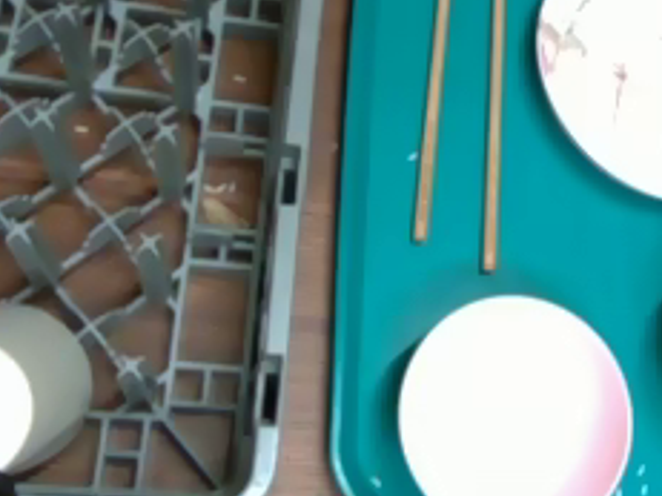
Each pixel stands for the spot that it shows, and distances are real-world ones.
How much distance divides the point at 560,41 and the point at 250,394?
28.7cm

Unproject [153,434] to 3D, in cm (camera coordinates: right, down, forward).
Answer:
(-8.2, 8.8, 47.0)

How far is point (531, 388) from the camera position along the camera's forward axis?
1.578 ft

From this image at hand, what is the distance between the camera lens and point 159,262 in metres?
0.439

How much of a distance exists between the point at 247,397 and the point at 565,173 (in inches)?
9.04

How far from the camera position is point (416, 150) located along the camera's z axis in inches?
21.23

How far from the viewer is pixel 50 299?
48.8 centimetres

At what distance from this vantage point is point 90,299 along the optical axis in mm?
489

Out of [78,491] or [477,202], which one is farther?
[477,202]

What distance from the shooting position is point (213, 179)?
0.515 metres

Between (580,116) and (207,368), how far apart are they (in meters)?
0.260

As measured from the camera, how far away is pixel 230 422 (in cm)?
47.9

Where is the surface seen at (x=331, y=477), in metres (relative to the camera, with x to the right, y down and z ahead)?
(0.002, 0.116, 0.488)

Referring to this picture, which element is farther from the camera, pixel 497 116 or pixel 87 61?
pixel 497 116

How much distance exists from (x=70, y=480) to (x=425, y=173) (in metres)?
0.240

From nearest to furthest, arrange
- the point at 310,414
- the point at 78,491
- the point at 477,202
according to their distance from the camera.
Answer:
1. the point at 78,491
2. the point at 310,414
3. the point at 477,202

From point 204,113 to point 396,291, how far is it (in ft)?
0.465

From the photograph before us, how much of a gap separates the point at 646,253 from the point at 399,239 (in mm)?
150

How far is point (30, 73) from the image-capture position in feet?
1.696

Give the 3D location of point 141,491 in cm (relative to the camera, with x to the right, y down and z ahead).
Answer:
(-8.6, 11.4, 46.3)

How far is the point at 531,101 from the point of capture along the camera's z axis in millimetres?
557

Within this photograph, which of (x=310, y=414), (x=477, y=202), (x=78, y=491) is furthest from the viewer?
(x=477, y=202)
